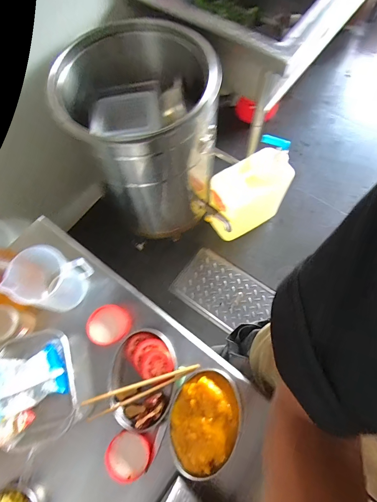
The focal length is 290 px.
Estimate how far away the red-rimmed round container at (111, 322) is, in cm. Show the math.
Opposite edges: (85, 326), (131, 325)
True size ≈ 10.1 cm
Size in pixels = √((131 − 85)² + (326 − 325)²) = 46 px
Distance = focal length × true size / size in pixels = 290 × 10.1 / 46 = 63.7 cm
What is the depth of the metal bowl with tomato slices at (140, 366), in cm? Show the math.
Opposite edges: (150, 329), (134, 430)
True size ≈ 20.7 cm
Size in pixels = √((150 − 134)² + (430 − 329)²) = 102 px
Distance = focal length × true size / size in pixels = 290 × 20.7 / 102 = 58.9 cm
